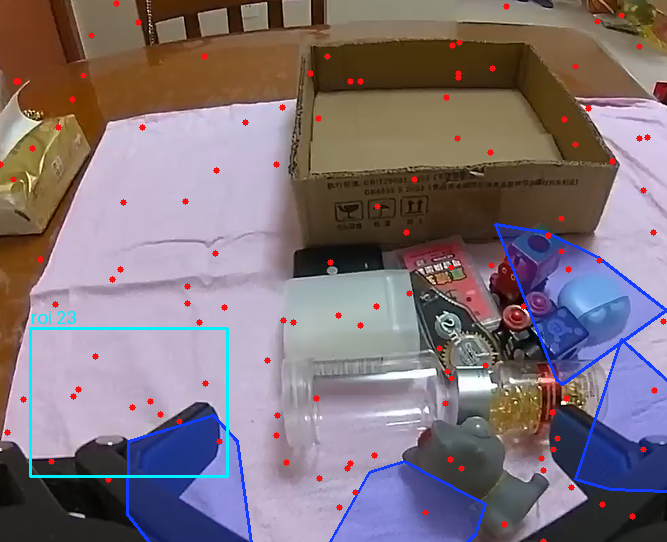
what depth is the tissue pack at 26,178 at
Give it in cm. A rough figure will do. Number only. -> 43
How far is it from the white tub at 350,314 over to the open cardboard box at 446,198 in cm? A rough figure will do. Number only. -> 12
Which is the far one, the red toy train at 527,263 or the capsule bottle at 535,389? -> red toy train
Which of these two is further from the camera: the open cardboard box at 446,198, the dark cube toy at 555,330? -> open cardboard box
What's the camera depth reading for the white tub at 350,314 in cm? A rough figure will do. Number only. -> 32
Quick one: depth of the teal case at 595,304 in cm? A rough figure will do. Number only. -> 33
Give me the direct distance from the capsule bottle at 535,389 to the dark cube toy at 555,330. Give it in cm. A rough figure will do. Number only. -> 6
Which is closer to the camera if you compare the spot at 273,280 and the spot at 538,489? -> spot at 538,489
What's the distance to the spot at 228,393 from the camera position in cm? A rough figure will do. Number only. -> 33
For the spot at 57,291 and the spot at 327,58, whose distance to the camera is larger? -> spot at 327,58
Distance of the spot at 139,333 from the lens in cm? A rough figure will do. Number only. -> 37
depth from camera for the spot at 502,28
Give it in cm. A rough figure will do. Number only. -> 73
